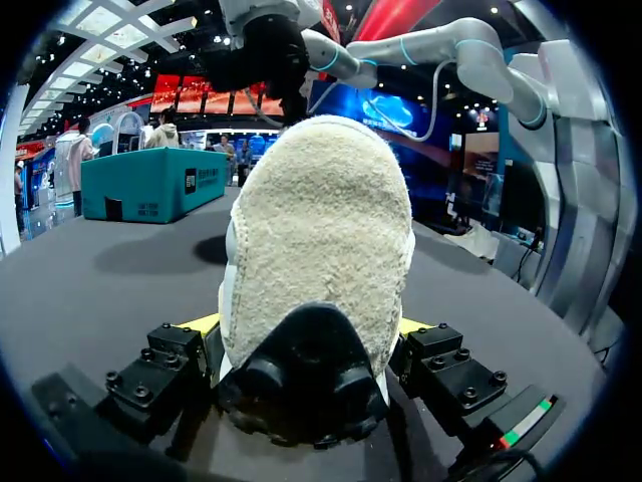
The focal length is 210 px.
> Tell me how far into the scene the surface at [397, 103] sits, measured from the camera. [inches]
84.1 in
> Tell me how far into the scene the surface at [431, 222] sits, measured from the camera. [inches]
108.5 in
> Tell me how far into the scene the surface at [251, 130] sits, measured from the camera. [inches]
203.7 in
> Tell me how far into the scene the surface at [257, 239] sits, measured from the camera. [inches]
2.6 in
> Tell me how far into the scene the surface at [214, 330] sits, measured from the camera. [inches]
3.2 in
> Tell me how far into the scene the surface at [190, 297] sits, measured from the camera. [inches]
6.1 in
